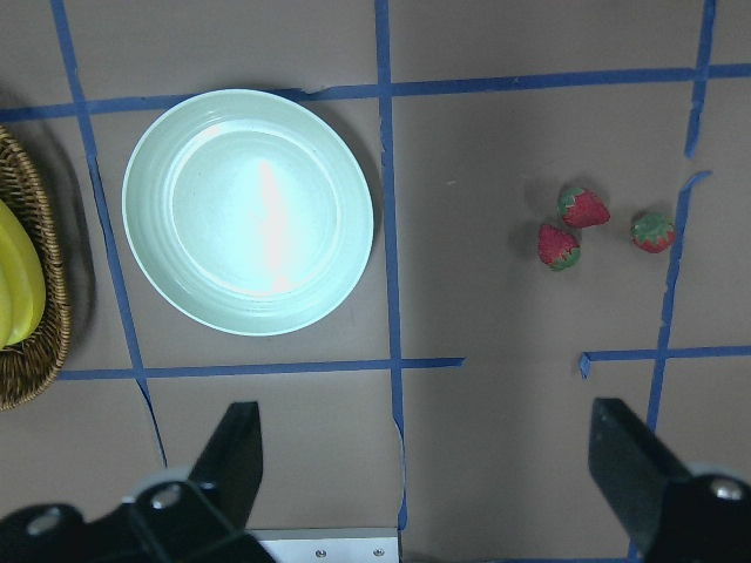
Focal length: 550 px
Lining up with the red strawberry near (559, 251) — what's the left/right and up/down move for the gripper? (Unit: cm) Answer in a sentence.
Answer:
To aim the arm at the red strawberry near (559, 251), jog it 11.9 cm to the right and 0.3 cm up.
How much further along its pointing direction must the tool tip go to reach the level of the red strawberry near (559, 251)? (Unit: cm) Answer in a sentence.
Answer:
The red strawberry near (559, 251) lies ahead of the gripper tips, along the gripper axis, by 28.2 cm.
